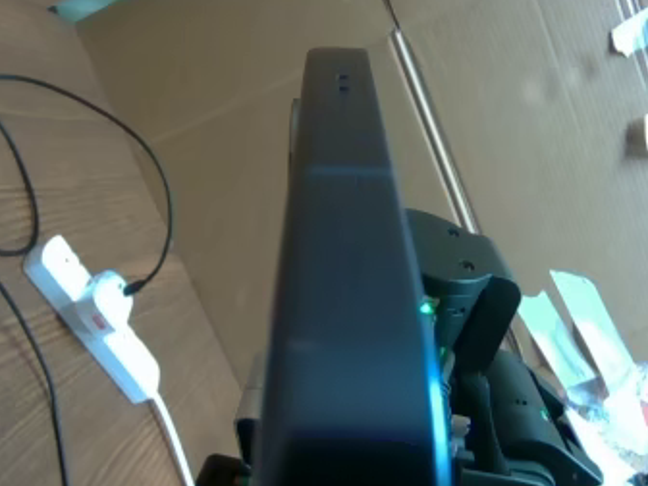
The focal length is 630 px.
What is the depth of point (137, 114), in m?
0.98
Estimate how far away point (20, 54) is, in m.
0.76
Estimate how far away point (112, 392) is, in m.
0.67
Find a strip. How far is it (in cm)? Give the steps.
Pixel: (552, 336)
Opposite edges: (528, 297), (580, 383)
Span in pixels = √((580 − 528)² + (383 − 297)²) = 100 px
True span ≈ 16.2 cm
Distance = focal length × true span / span in pixels = 630 × 16.2 / 100 = 102.1 cm
